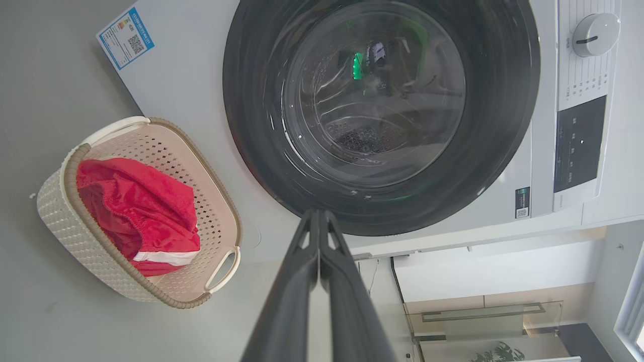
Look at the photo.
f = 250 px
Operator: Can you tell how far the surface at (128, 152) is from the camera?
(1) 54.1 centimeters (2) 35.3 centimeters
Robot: 2
